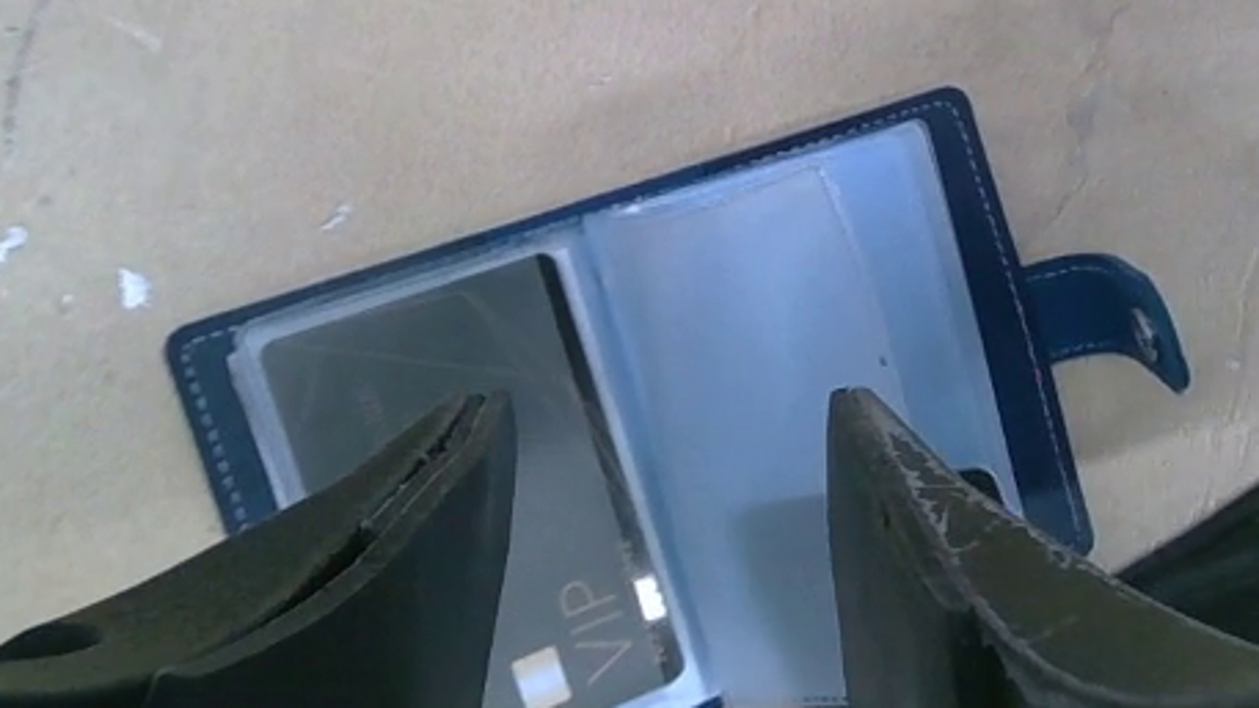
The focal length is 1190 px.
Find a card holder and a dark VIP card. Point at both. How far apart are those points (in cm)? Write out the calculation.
Card holder: at (673, 309), depth ≈ 22.0 cm
Dark VIP card: at (472, 337), depth ≈ 21.2 cm
Difference in the image plane ≈ 3.6 cm
Depth difference = 22.0 − 21.2 = 0.8 cm
Straight-line distance = √(difference in the image plane² + depth difference²) = √(3.6² + 0.8²) = 3.7 cm
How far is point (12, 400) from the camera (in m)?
0.20
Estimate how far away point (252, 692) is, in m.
0.06
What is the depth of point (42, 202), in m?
0.20
